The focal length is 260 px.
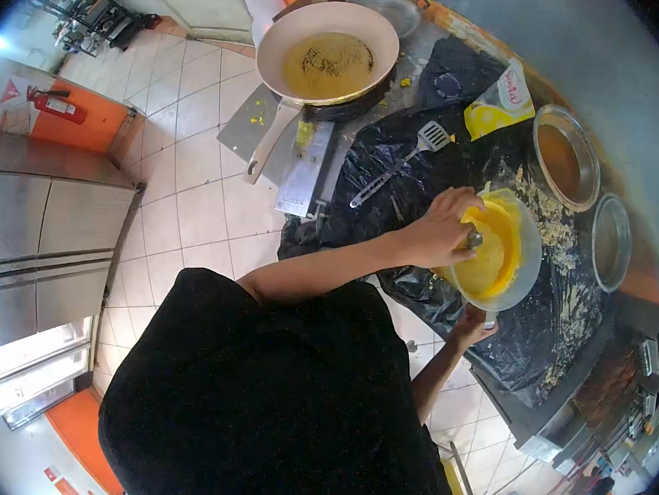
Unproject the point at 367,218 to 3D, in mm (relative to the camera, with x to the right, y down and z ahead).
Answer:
(95, -73, 644)

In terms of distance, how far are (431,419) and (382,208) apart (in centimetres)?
149.5

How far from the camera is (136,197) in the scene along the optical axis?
1.523 m

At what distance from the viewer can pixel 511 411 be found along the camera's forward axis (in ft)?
2.064

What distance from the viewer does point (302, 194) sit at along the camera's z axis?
592 mm

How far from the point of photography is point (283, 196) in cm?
59.9

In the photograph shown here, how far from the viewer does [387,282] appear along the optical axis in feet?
2.085

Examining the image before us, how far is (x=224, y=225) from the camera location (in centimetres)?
152.3

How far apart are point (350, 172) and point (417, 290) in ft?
1.116

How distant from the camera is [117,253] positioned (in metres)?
1.507

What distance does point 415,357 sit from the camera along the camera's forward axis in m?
1.429

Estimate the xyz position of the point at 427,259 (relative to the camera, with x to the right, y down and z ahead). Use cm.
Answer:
(14.0, 1.6, 35.2)

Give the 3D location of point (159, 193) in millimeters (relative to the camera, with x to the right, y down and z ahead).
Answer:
(-1197, -398, 1520)

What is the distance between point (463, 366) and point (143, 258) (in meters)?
2.355

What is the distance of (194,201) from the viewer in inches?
60.09
